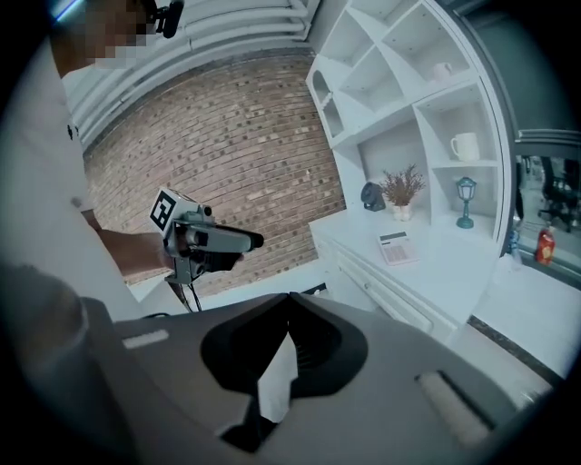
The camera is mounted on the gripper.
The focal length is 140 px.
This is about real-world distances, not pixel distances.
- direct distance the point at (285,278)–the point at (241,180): 94.4 cm.
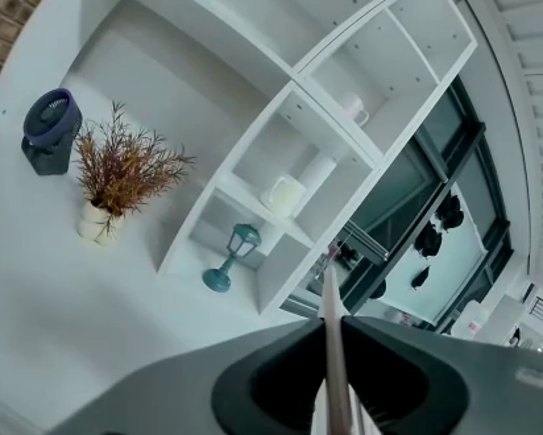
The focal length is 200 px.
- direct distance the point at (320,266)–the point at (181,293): 108.7 cm.
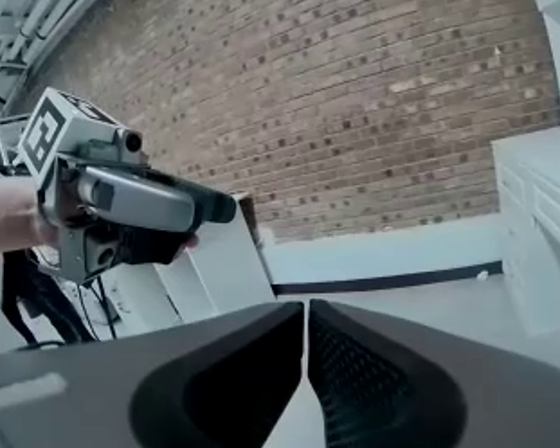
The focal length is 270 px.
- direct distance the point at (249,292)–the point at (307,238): 46.8 cm.
